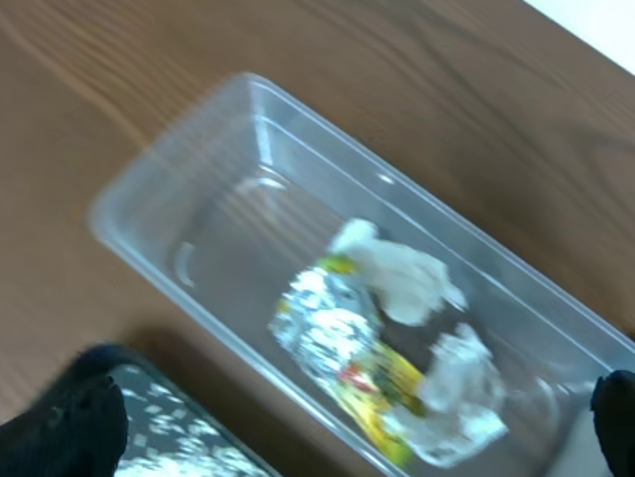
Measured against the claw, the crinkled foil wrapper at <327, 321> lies left.
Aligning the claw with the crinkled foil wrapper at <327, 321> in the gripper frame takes 1.8 centimetres left and 12.1 centimetres down.
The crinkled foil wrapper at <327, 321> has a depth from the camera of 31.3 centimetres.
